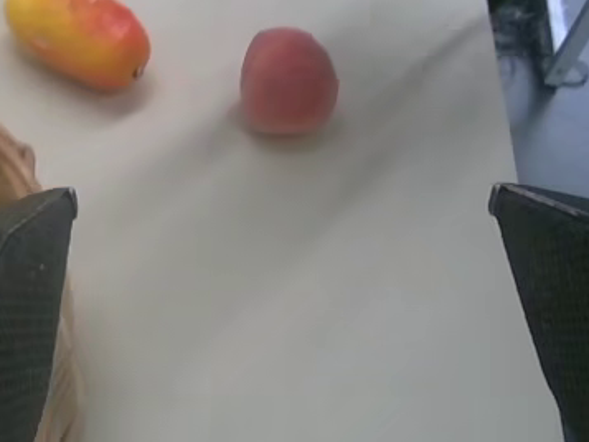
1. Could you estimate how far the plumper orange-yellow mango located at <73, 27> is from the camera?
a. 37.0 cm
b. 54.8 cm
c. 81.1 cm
a.
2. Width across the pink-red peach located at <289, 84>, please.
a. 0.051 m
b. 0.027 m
a.
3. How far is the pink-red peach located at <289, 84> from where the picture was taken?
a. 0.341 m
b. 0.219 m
a.
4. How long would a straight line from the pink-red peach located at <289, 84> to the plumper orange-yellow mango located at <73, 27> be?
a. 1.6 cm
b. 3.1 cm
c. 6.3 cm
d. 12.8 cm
d.
